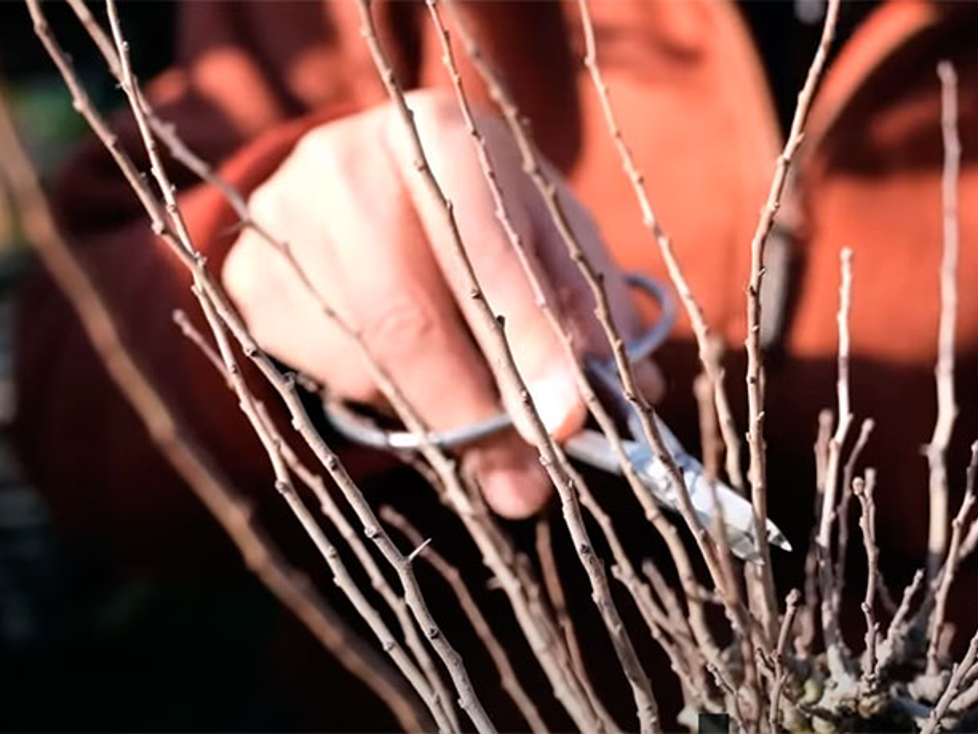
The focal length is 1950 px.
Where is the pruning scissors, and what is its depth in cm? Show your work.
Position in the image: (596, 443)
Edges: (328, 395), (788, 542)
Size in the image = √((788 - 328)² + (542 - 395)²) = 483 px
Actual size ≈ 14.5 cm
Distance from the camera = focal length · actual size / size in the image = 1950 · 14.5 / 483 = 58.5 cm
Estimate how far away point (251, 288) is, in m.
0.671
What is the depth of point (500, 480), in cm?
61.6
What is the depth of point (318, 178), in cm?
66.4
